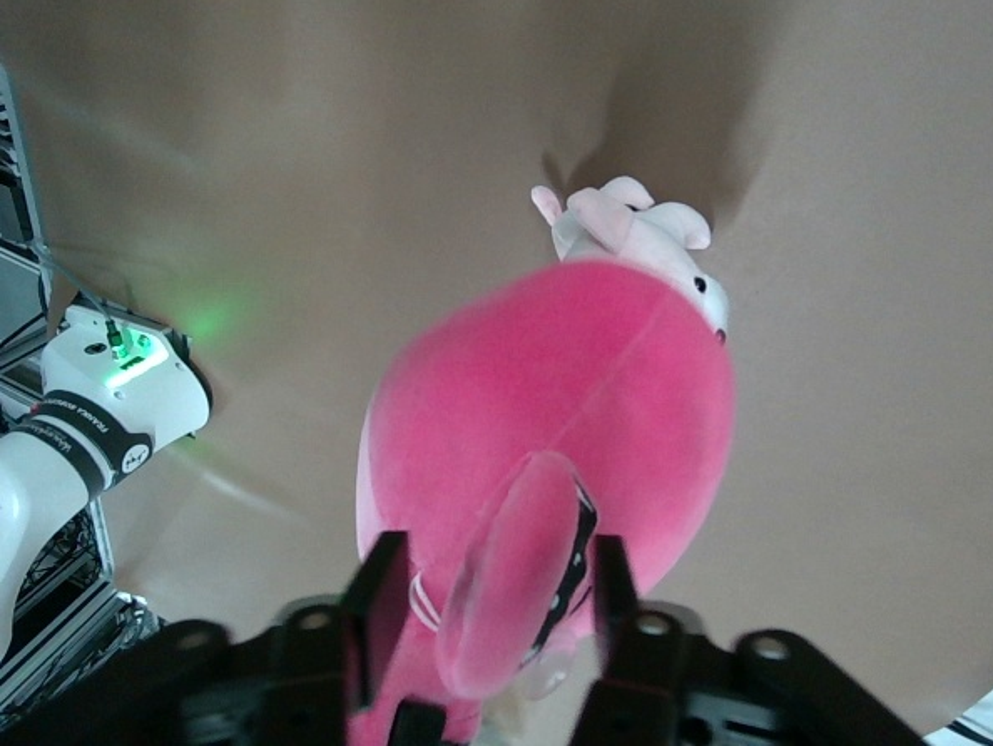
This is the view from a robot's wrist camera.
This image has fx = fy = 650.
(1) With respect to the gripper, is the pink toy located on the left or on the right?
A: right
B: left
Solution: A
